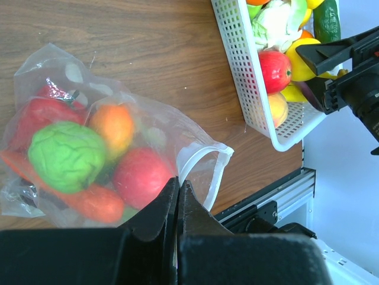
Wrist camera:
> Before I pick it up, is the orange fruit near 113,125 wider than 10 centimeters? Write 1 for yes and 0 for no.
0
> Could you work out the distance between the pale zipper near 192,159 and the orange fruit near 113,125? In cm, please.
15.8 centimeters
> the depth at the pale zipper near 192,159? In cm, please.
13.7 centimeters
